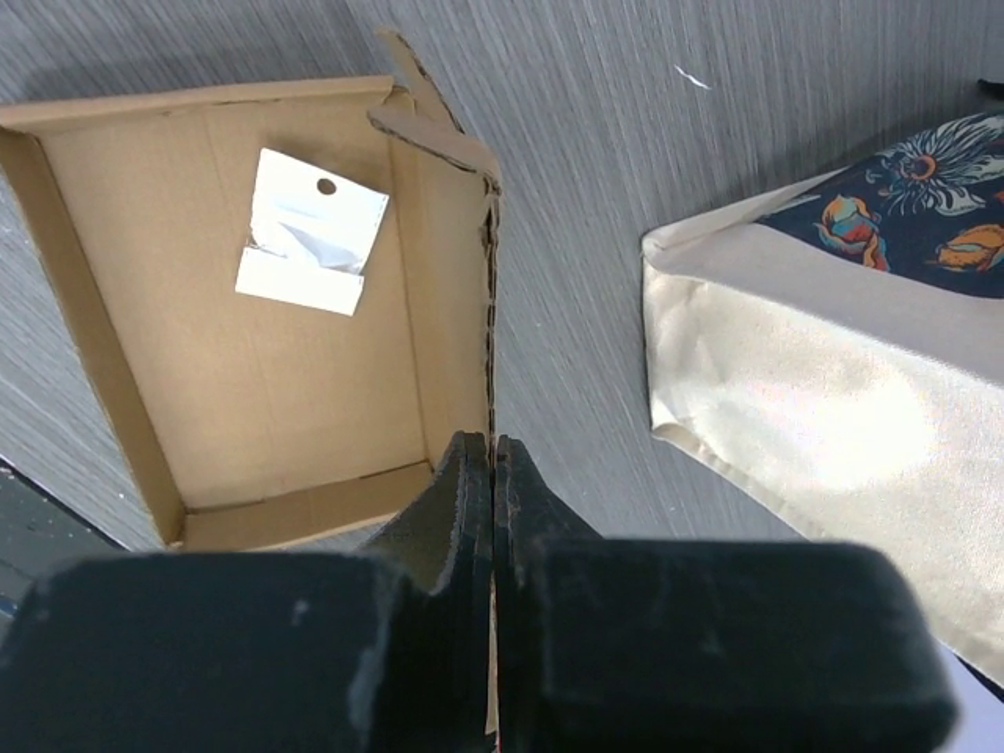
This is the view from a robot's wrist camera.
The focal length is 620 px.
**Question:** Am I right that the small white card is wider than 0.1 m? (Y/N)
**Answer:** N

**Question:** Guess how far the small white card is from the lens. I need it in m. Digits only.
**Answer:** 0.258

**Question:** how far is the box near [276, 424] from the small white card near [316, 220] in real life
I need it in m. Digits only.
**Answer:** 0.110

